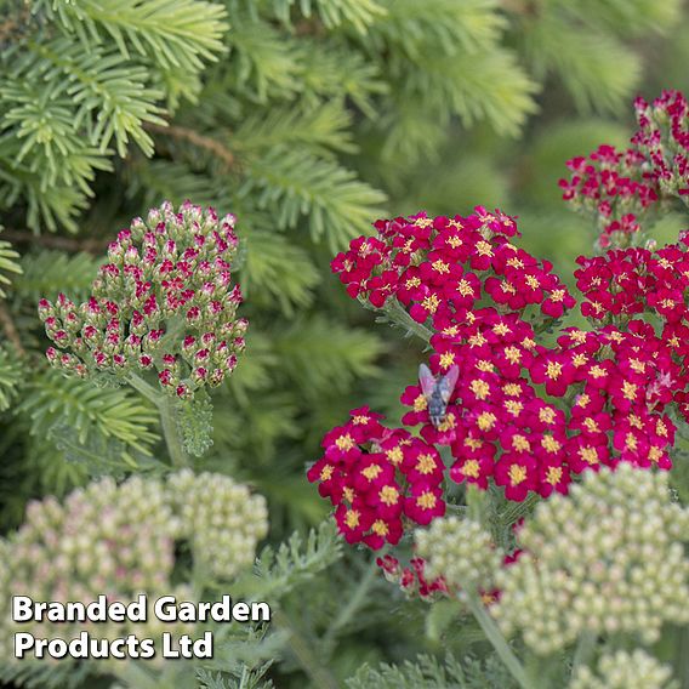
3D dist the fly seen at (438, 391) to the flat-topped flower cluster seen at (497, 376): 9 mm
viewer distance to the flat-topped flower cluster seen at (497, 376): 206 mm
the spot at (421, 237) distance to camera: 223 mm
